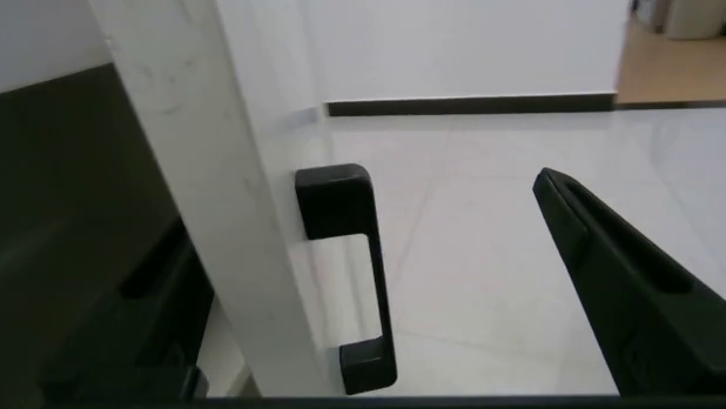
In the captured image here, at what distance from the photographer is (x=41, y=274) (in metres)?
0.222

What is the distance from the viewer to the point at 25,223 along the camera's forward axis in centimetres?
21.3

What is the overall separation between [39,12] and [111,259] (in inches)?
6.04

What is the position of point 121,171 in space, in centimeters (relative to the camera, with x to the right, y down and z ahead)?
(-16.8, -2.3, 26.7)

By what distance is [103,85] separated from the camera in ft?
0.821

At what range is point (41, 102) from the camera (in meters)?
0.217

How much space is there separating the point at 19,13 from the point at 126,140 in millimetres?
86

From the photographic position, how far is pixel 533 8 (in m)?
1.259

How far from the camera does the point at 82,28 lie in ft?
0.792

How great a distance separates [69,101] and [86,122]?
0.050 ft

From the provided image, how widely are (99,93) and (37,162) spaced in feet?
0.192

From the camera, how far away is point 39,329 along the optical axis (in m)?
0.224

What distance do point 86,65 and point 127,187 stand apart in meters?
0.082

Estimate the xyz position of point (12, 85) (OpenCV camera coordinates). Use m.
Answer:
(-0.189, -0.064, 0.207)

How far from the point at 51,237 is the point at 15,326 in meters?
0.050

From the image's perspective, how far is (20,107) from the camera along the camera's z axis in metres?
0.207

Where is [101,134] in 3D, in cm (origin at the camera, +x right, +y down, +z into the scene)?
(-17.1, -4.6, 25.2)

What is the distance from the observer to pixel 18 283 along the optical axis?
212 millimetres
